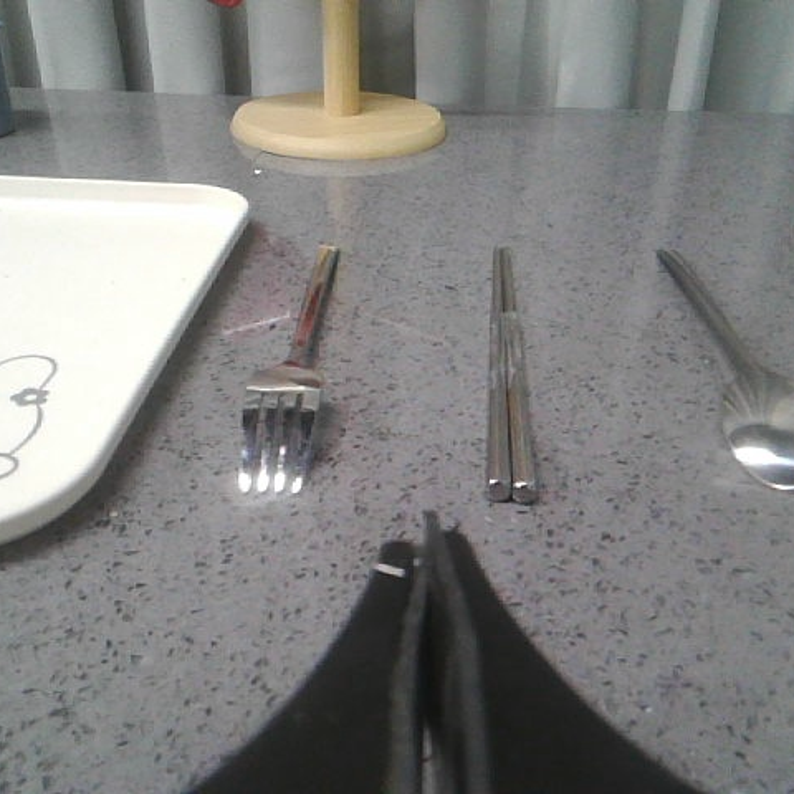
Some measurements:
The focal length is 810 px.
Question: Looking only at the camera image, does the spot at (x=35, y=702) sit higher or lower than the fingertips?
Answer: lower

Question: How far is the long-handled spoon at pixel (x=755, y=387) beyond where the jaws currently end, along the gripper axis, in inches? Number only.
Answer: 6.9

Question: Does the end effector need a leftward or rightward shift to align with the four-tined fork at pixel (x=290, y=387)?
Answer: left

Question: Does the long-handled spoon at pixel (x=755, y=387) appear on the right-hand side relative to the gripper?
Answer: yes

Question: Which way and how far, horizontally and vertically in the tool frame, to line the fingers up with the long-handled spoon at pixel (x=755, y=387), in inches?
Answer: 4.6 to the right and 1.4 down

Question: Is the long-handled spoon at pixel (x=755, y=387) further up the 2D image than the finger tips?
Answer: yes

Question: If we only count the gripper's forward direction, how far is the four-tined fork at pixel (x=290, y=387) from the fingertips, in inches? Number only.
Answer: 5.4

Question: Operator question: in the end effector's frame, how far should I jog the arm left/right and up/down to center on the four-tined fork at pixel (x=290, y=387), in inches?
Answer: 1.7 to the left and 0.8 down

